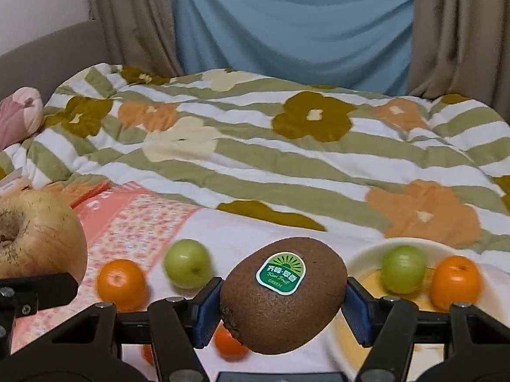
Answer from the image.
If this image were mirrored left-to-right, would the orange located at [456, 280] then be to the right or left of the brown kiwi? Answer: left
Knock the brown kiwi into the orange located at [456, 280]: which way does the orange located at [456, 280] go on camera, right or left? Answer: right
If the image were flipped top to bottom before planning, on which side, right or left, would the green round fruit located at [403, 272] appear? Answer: right
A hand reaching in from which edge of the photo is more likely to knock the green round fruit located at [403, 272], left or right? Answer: right
